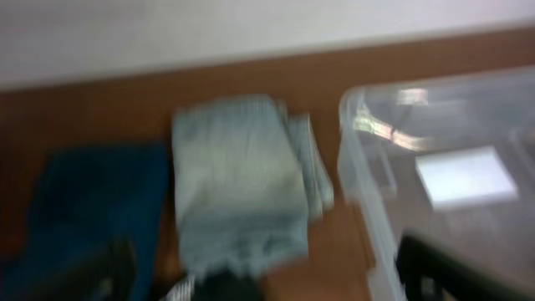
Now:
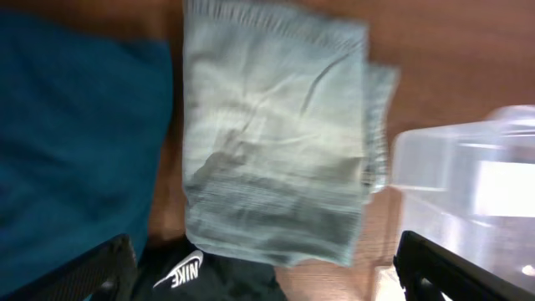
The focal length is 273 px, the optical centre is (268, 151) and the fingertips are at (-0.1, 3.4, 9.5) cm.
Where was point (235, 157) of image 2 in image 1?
[209, 194]
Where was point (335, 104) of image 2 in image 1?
[266, 143]
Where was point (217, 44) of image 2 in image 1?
[189, 130]
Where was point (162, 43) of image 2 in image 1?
[160, 139]
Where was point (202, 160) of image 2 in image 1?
[188, 201]
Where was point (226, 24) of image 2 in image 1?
[192, 119]
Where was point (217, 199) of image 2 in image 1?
[200, 224]
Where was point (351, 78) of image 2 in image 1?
[270, 126]
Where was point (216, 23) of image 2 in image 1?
[187, 120]
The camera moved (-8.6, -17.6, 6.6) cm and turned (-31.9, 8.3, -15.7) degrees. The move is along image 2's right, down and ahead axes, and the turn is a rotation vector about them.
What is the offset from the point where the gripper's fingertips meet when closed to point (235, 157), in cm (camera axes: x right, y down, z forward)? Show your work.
Match in image 1: (209, 194)
Lens distortion: small
Corrected for the turn = (209, 194) rotated by (31.9, -8.3, 15.7) degrees = (170, 8)
Shift in y = 8 - 157 = -149 px
Pixels from centre = 8 - 151 = -143 px
Depth = (focal length * move down - pixels from centre * move ahead) / shift = (273 * (-17.6) - (-143) * 6.6) / (-149) = (-4804.8 - (-943.8)) / (-149) = -3861 / (-149) = 25.9 cm
Right of the camera = (x - centre x) * depth / focal length = (235 - 268) * 25.9 / 273 = -3.1 cm
Down from the camera = (y - centre y) * depth / focal length = (157 - 151) * 25.9 / 273 = 0.6 cm
Offset = (right, down, depth) - fingertips = (-3.1, 0.6, 25.9) - (-0.1, 3.4, 9.5) = (-3.0, -2.8, 16.4) cm
Between the fingers? no
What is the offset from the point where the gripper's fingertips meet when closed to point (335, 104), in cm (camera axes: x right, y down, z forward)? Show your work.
Match in image 1: (266, 143)
Lens distortion: small
Corrected for the turn = (266, 143) rotated by (31.9, -8.3, 15.7) degrees = (248, -36)
Shift in y = -36 - 104 = -140 px
Pixels from centre = -36 - 151 = -187 px
Depth = (focal length * move down - pixels from centre * move ahead) / shift = (273 * (-17.6) - (-187) * 6.6) / (-140) = (-4804.8 - (-1234.2)) / (-140) = -3570.6 / (-140) = 25.5 cm
Right of the camera = (x - centre x) * depth / focal length = (335 - 268) * 25.5 / 273 = 6.3 cm
Down from the camera = (y - centre y) * depth / focal length = (104 - 151) * 25.5 / 273 = -4.4 cm
Offset = (right, down, depth) - fingertips = (6.3, -4.4, 25.5) - (-0.1, 3.4, 9.5) = (6.4, -7.8, 16.0) cm
Between the fingers? no
